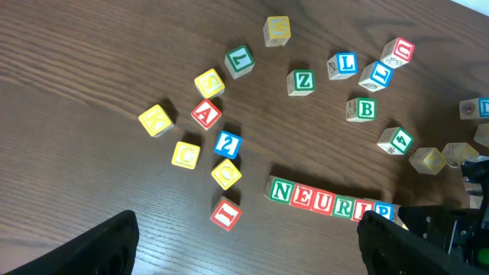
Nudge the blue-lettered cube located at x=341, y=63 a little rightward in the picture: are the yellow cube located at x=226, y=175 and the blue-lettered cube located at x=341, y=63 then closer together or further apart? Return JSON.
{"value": "further apart"}
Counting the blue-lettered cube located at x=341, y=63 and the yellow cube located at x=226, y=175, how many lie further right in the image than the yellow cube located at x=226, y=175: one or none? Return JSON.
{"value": "one"}
